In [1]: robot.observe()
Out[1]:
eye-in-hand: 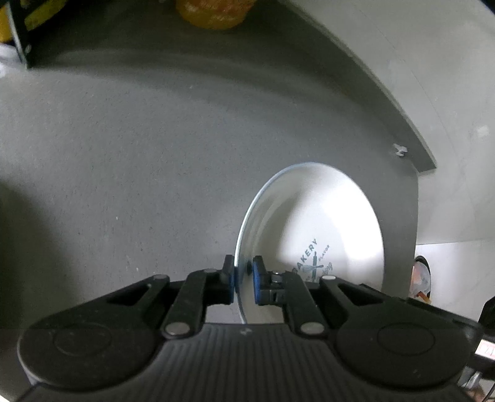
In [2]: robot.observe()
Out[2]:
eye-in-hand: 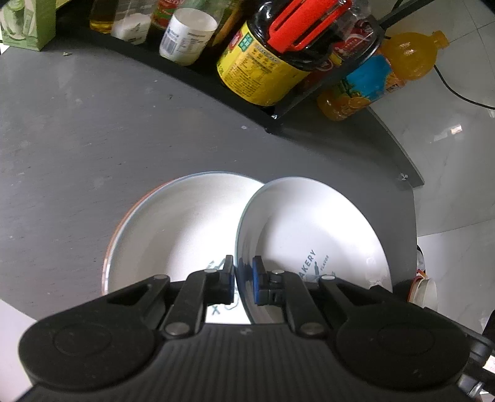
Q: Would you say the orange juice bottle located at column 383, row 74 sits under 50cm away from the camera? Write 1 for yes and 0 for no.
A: 1
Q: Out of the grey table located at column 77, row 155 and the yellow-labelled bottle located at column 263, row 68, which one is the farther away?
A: yellow-labelled bottle
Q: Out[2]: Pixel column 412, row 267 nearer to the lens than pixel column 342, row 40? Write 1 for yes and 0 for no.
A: 0
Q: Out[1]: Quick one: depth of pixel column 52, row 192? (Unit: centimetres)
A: 11.6
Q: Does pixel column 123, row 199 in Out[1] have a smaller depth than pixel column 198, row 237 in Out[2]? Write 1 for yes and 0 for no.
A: 1
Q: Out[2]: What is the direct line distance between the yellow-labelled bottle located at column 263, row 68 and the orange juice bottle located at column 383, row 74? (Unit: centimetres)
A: 21.5
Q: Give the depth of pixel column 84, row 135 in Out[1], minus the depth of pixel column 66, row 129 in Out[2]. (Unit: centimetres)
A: -3.6
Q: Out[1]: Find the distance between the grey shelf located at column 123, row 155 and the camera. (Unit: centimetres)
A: 14.3
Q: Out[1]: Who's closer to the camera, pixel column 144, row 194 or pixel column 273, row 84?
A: pixel column 144, row 194
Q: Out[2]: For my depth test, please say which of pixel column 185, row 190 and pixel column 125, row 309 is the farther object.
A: pixel column 185, row 190
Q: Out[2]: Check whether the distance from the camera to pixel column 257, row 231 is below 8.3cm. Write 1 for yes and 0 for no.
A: 0
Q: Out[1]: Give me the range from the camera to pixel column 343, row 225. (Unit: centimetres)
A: 20.9
